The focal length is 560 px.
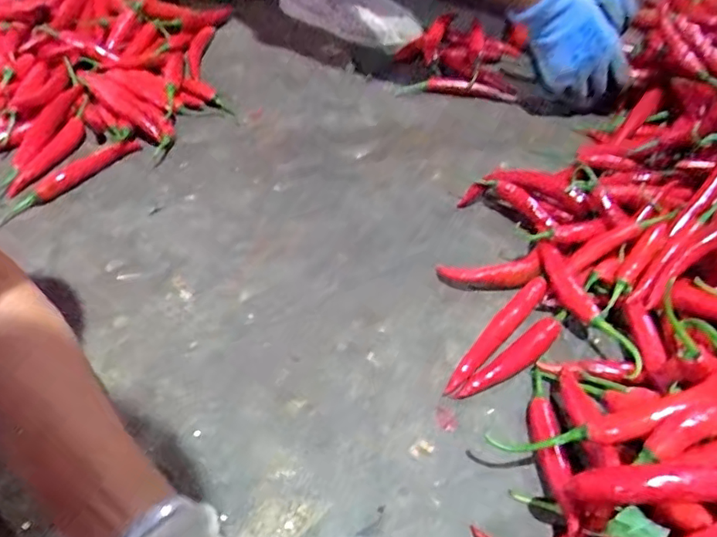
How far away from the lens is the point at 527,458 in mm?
396

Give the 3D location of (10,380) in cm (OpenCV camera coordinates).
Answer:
(-19.1, 6.2, 30.3)

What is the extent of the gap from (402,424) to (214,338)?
170 mm

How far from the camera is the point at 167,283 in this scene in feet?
1.633

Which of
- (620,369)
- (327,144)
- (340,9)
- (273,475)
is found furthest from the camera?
(340,9)

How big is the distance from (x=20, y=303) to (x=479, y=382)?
314 mm

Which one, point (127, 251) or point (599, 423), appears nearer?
point (599, 423)

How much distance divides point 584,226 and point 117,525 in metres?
0.415

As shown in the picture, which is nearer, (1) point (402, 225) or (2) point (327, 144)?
(1) point (402, 225)

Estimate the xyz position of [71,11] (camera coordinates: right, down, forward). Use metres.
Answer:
(-0.392, -0.350, 0.754)

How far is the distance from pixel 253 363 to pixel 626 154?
16.33 inches

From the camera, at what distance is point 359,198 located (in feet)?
1.885

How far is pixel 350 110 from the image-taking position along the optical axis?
0.706 m

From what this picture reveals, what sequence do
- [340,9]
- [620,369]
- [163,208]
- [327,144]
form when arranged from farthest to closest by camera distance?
[340,9] > [327,144] > [163,208] > [620,369]

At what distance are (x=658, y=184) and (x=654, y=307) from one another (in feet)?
0.469

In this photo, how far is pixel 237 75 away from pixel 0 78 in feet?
1.015

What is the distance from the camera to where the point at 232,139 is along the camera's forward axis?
64.8 cm

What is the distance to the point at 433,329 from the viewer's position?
0.466m

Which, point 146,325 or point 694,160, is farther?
point 694,160

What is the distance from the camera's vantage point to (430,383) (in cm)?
43.5

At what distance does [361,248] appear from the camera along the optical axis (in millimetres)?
530

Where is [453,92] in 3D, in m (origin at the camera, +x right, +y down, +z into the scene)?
(0.119, -0.221, 0.709)

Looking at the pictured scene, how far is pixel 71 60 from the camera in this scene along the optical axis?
69.6cm
